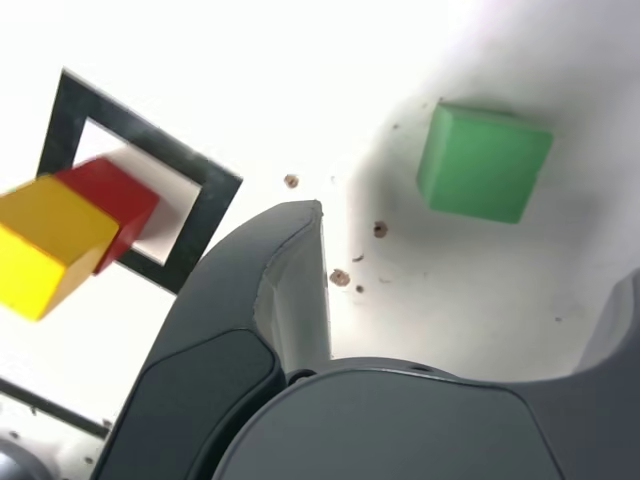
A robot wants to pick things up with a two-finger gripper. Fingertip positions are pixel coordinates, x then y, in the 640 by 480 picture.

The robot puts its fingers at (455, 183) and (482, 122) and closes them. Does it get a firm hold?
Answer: No

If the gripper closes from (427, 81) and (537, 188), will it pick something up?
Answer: Yes

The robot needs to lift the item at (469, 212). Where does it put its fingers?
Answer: [[440, 233], [502, 56]]

